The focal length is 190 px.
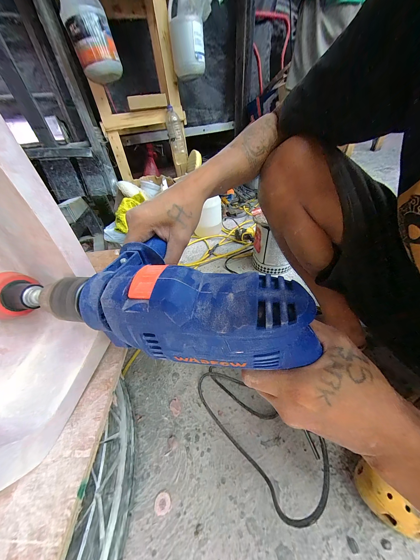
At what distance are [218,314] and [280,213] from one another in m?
0.263

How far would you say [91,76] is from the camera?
0.713 meters

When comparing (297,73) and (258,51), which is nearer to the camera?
(297,73)

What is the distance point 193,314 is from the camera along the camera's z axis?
12.7 centimetres

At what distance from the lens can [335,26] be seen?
0.749 meters

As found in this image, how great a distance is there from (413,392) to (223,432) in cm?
42.1

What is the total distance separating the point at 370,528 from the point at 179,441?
0.334 meters

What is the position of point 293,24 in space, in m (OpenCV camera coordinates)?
(0.539, -1.645, 1.225)

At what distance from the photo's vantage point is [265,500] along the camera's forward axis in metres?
0.330

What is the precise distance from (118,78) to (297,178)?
1002 mm

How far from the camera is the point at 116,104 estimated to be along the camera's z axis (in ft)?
3.054

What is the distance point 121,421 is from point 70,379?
18.8 centimetres

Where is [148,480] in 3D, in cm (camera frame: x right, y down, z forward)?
(-11.6, 37.9, 36.0)

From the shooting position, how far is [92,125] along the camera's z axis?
0.860 metres

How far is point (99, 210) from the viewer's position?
42.49 inches

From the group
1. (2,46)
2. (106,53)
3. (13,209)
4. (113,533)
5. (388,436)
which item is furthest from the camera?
(106,53)

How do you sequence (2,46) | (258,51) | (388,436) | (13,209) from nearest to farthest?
1. (388,436)
2. (13,209)
3. (2,46)
4. (258,51)

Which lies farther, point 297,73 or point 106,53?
point 297,73

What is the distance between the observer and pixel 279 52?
1.471m

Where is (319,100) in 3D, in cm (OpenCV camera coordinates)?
(14.3, -23.4, 24.7)

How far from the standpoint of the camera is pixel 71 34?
61.3 cm

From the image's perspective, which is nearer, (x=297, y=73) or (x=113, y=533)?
(x=113, y=533)

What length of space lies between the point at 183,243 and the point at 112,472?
32.8cm
